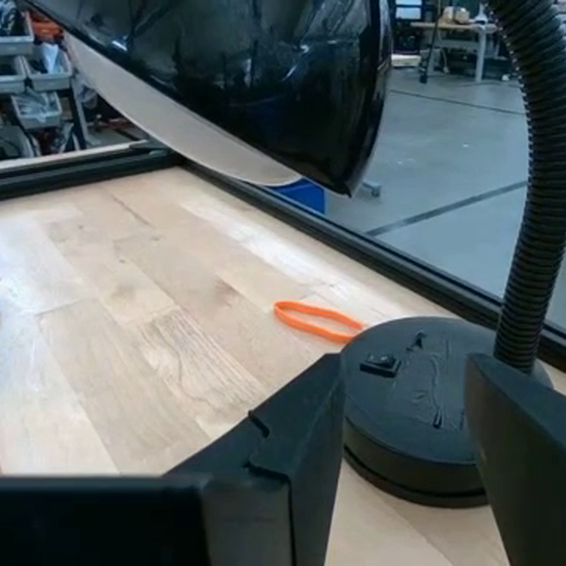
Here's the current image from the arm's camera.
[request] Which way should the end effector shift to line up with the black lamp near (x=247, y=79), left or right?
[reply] left
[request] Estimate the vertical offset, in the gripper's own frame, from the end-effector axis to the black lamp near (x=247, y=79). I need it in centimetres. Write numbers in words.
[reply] up by six centimetres
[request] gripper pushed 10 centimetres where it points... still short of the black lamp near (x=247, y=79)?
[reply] nope
